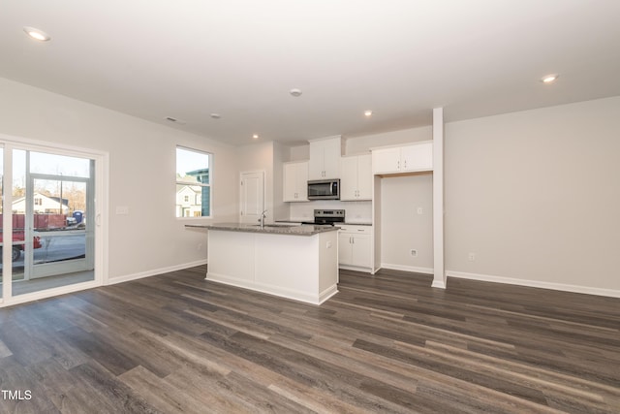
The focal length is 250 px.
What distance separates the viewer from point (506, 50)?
2.47 metres

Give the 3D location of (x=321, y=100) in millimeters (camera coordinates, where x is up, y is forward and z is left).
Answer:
(1539, 3621, -161)

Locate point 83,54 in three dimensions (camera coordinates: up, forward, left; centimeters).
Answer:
(156, 258, 232)

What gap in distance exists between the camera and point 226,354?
83.7 inches

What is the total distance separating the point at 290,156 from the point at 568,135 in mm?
5161

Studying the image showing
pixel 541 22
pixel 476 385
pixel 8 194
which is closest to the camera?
pixel 476 385

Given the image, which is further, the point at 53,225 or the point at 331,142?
the point at 331,142

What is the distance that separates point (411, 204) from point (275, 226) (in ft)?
8.81

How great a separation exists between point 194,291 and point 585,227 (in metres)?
5.83

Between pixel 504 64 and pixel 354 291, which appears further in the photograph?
pixel 354 291

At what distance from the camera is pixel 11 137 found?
3.15 meters

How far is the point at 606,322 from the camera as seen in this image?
273 centimetres

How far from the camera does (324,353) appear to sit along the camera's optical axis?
2.14 metres

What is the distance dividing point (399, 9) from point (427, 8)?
0.22 m

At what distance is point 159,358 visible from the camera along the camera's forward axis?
2064mm

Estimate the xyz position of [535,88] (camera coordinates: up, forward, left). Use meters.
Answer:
(1.53, 3.25, -2.92)

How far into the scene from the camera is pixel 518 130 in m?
4.05

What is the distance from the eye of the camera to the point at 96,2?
193cm

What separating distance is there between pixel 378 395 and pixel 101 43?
12.4 feet

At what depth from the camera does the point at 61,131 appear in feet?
11.7

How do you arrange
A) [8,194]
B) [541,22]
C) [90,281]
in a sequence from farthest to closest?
[90,281]
[8,194]
[541,22]

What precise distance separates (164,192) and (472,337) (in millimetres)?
5169

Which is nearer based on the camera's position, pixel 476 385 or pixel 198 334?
pixel 476 385
